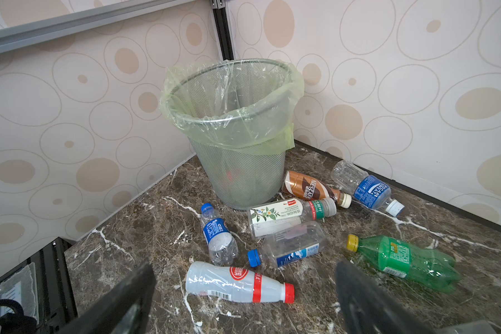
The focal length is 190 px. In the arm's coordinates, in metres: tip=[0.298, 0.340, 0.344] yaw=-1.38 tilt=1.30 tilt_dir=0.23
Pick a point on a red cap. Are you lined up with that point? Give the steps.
Red cap: pixel (289, 293)
Where the gripper would land if lowered vertically: below the image
Gap right in the image ≈ 0.039 m
Gap up in the image ≈ 0.069 m
Image right, in the arm's axes = (cos(yaw), sin(yaw)) = (cos(-1.38), sin(-1.38)) = (0.190, -0.982)
Image up, in the arm's axes = (-sin(yaw), cos(yaw)) = (0.982, 0.190)
Move = gap right × image right + gap up × image up = 0.039 × (0.190, -0.982) + 0.069 × (0.982, 0.190) = (0.075, -0.025) m
New position = tip + move = (0.298, 0.340) + (0.075, -0.025) = (0.373, 0.315) m
Length of the move = √(0.075² + (-0.025)²) = 0.079 m
Lined up (within 0.02 m)? 0.079 ≥ 0.02, so no
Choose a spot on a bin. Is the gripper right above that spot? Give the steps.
Bin: pixel (238, 173)
Where the gripper would land if lowered vertically: below the image
Gap right in the image ≈ -0.037 m
Gap up in the image ≈ 0.247 m
Image right, in the arm's axes = (cos(yaw), sin(yaw)) = (cos(-1.38), sin(-1.38)) = (0.190, -0.982)
Image up, in the arm's axes = (-sin(yaw), cos(yaw)) = (0.982, 0.190)
Move = gap right × image right + gap up × image up = -0.037 × (0.190, -0.982) + 0.247 × (0.982, 0.190) = (0.236, 0.083) m
New position = tip + move = (0.298, 0.340) + (0.236, 0.083) = (0.534, 0.423) m
Length of the move = √(0.236² + 0.083²) = 0.250 m
Lined up (within 0.02 m)? 0.250 ≥ 0.02, so no
